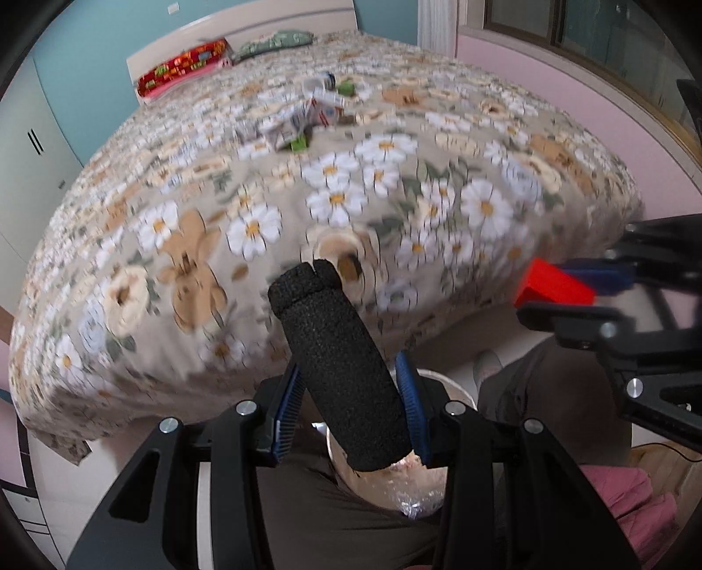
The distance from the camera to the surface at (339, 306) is 10.3 centimeters.
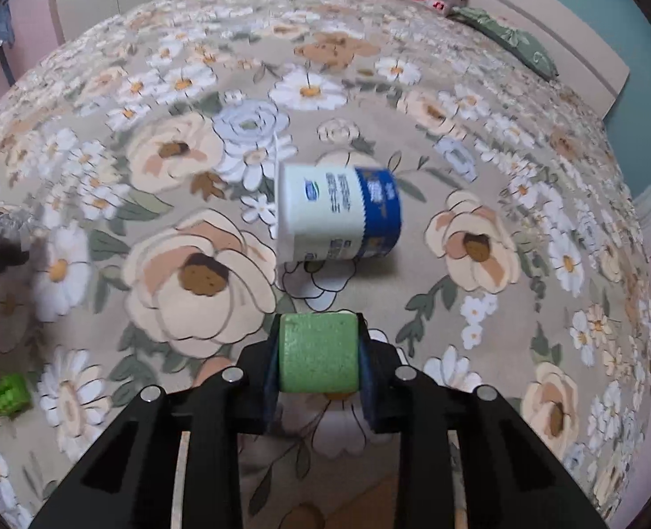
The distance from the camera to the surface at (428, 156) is 21.5 centimeters.
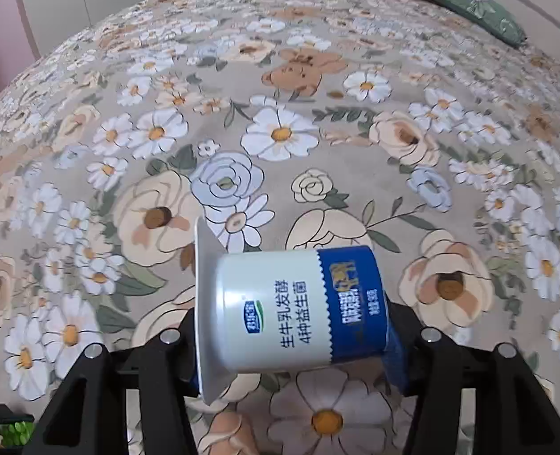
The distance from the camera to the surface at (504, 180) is 24.2 centimeters.
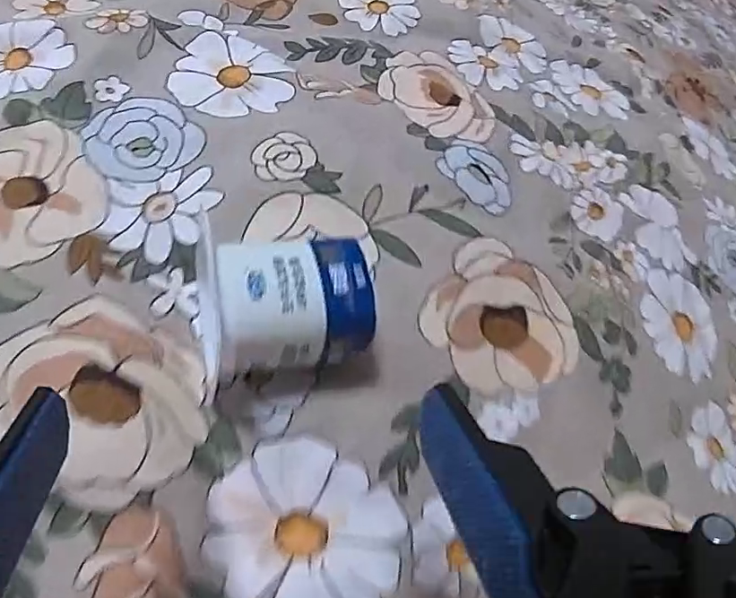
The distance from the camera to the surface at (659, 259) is 34.3 centimeters.
